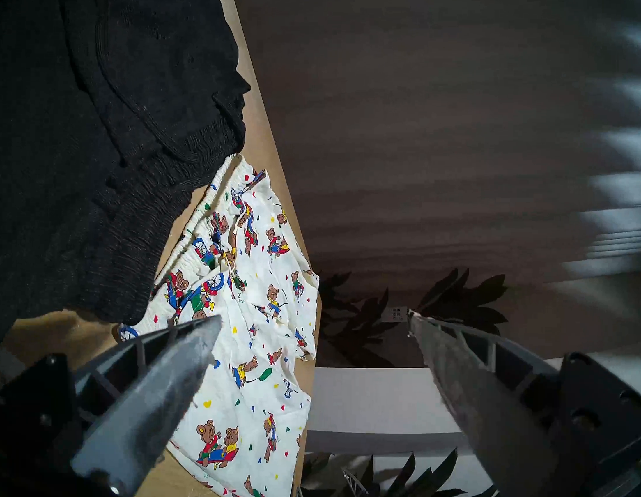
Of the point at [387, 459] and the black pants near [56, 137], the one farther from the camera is the point at [387, 459].
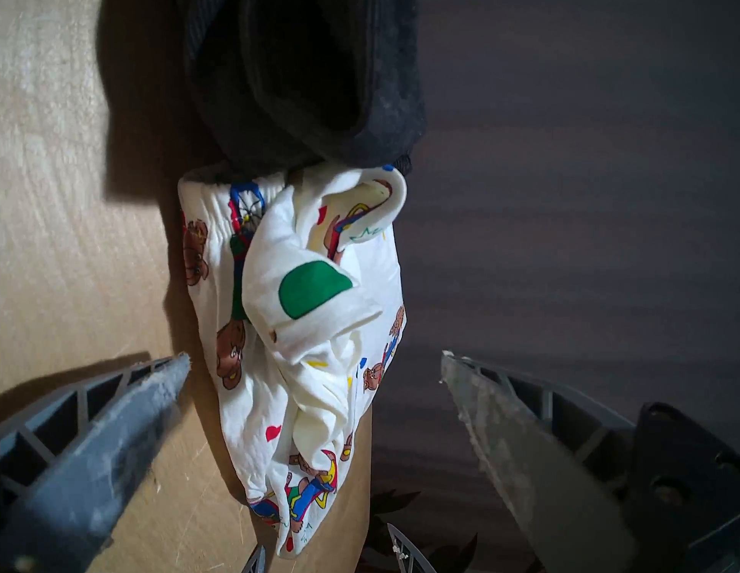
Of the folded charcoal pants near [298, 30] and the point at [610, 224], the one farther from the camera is the point at [610, 224].
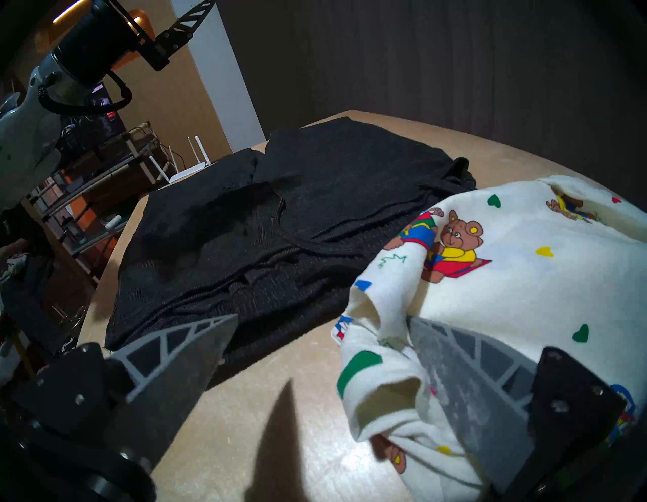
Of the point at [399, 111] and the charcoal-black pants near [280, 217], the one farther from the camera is the point at [399, 111].
